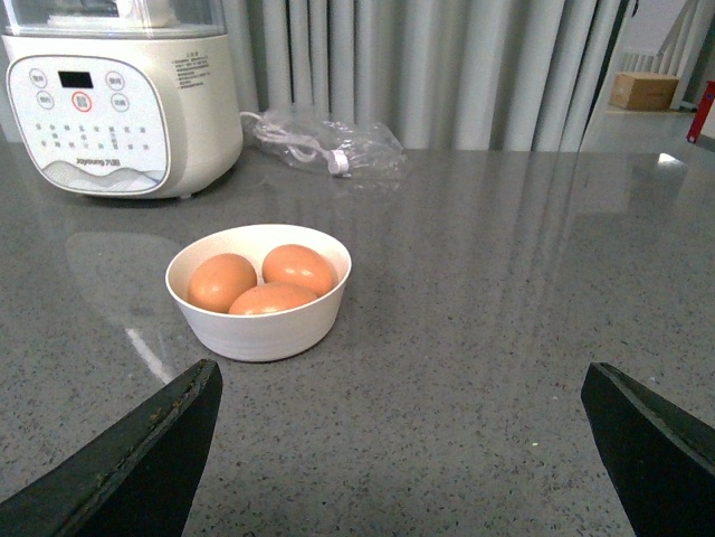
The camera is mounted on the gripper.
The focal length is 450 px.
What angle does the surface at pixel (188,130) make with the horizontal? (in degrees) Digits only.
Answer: 90
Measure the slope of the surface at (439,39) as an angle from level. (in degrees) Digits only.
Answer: 90
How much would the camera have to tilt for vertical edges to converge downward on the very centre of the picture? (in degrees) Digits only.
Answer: 60
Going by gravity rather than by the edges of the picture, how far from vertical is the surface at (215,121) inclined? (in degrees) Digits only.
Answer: 0
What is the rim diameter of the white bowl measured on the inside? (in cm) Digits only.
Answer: 11.0
